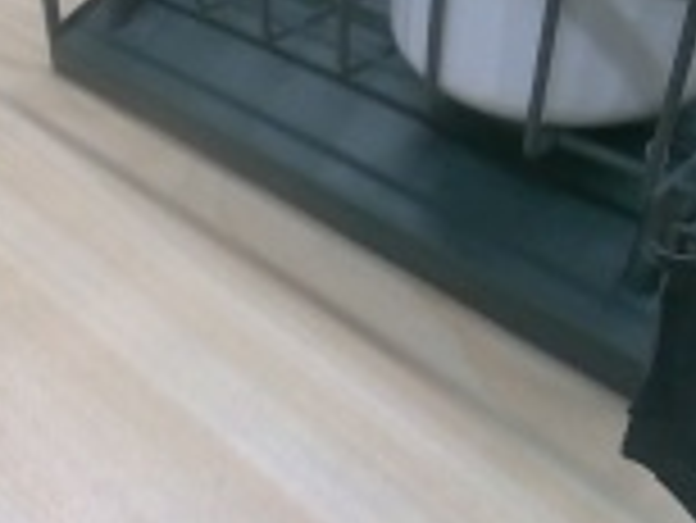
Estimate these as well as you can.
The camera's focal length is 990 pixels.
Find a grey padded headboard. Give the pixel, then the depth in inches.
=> I don't see any grey padded headboard in this image.
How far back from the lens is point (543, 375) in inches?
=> That's 10 inches.
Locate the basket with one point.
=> (279, 147)
